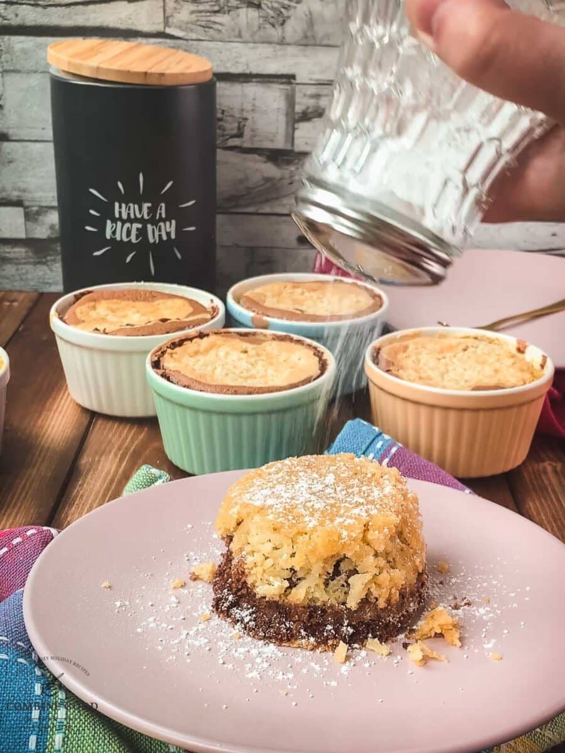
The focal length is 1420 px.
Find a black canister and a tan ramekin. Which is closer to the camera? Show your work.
Black canister: pixel (133, 163), depth ≈ 89.6 cm
Tan ramekin: pixel (458, 413), depth ≈ 74.6 cm
Compare the depths: 74.6 < 89.6
Closer: tan ramekin
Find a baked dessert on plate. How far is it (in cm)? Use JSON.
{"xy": [320, 552], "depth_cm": 58.8}
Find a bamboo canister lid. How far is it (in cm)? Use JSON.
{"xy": [129, 61], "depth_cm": 88.3}
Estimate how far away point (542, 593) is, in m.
0.605
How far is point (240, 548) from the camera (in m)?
0.611
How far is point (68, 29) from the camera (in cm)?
98.7
